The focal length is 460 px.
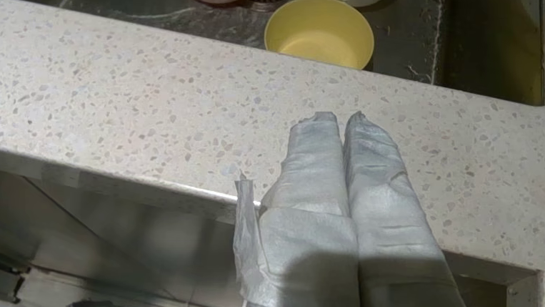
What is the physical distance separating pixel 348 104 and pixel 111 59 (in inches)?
5.59

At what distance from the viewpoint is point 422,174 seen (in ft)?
0.80

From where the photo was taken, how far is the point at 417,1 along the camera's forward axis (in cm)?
60.0

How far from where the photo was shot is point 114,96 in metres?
0.27

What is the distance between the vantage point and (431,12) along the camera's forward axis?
1.944 ft

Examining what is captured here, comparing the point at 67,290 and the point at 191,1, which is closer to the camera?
the point at 191,1

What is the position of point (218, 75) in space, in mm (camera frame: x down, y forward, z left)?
(-45, 272, 31)

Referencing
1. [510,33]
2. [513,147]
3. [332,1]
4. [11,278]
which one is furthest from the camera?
[11,278]

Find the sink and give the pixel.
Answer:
(478, 6)

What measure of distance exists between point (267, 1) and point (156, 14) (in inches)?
5.68

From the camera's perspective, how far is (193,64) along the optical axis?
0.28 m

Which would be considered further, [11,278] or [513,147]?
[11,278]

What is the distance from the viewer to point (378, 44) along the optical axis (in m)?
0.57

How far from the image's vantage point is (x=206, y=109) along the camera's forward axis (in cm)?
26.2

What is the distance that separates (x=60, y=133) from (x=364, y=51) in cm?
37.2

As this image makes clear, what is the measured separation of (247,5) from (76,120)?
39.6cm

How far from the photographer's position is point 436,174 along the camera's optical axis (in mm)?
244

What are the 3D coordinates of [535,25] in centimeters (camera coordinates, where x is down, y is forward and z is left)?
(-8.9, 31.1, -18.3)
